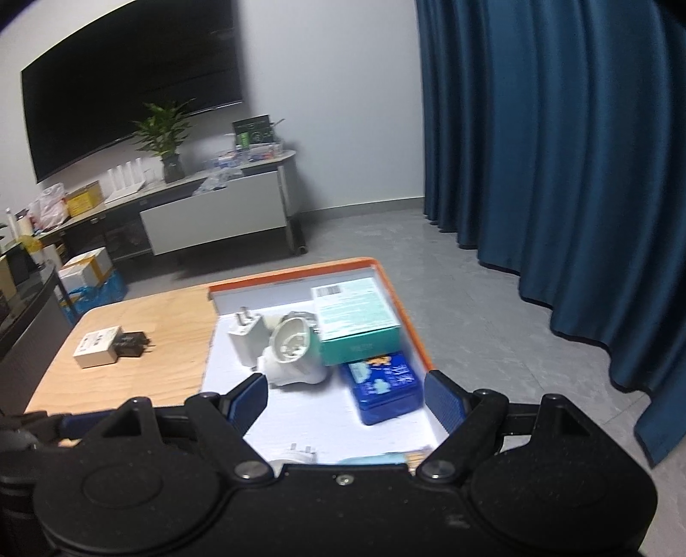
range delta the spot at pixel (454,267) minus the spot at pixel (289,279) (inches) = 32.0
direct distance the spot at pixel (470,48)–the spot at pixel (494,272) (inches) = 35.3
the spot at pixel (481,263) distance from the spot at pixel (148,73) (inches) = 70.0
measured distance the spot at pixel (449,314) to the spot at pixel (454,267) (inches) = 12.0
